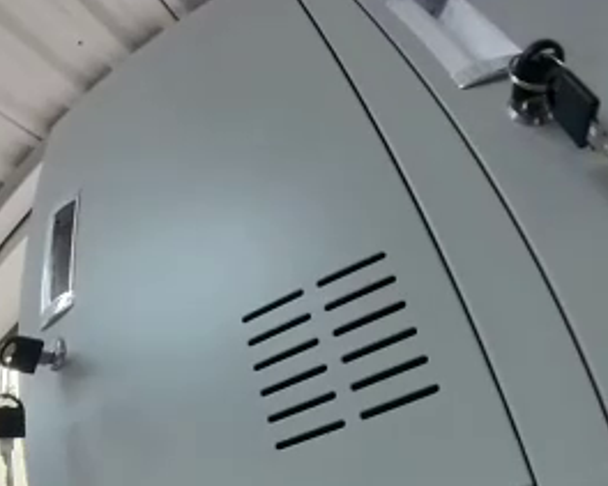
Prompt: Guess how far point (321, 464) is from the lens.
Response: Looks like 10.7 cm.

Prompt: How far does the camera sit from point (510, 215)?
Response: About 12.3 cm.

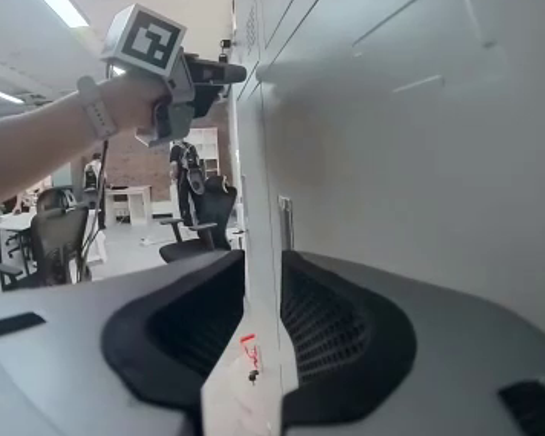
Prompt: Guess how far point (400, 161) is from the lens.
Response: Looks like 8.6 cm.

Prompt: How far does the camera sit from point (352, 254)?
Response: About 13.7 cm.

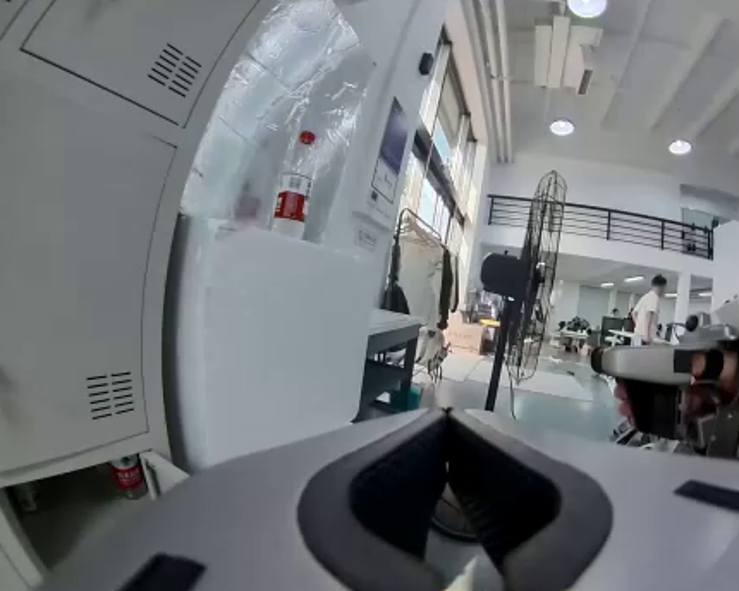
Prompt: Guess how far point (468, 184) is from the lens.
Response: Looks like 448.8 cm.

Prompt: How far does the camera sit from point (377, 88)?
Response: About 132.5 cm.

